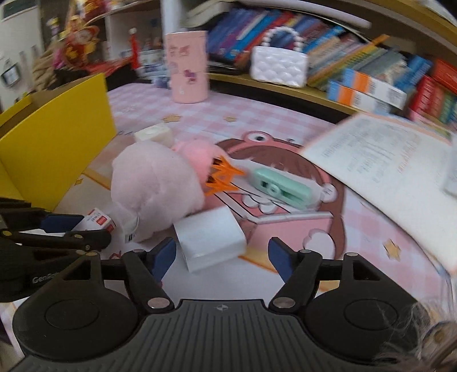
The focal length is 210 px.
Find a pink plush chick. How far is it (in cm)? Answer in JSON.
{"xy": [154, 182], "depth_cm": 15.5}
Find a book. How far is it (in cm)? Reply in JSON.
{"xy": [394, 163], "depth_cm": 21.7}
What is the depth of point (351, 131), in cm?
29.4
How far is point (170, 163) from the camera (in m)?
0.17
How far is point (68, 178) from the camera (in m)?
0.24
